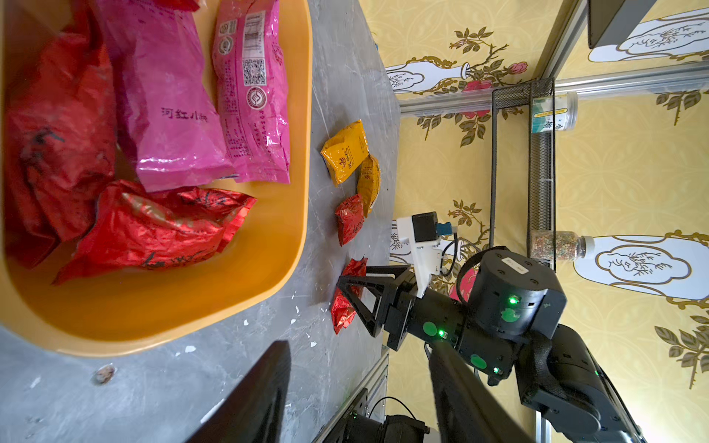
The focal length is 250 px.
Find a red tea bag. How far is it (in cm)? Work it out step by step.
Position in the image: (163, 229)
Opposite edges: (148, 193), (158, 268)
Apparent size = √((158 - 148)² + (268 - 193)²) = 76 px
Actual size ≈ 4.2 cm
Depth = focal length × actual size / apparent size = 250 × 4.2 / 76 = 13.8 cm
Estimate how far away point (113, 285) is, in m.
0.138
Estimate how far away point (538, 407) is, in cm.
22.6
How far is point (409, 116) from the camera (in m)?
0.853
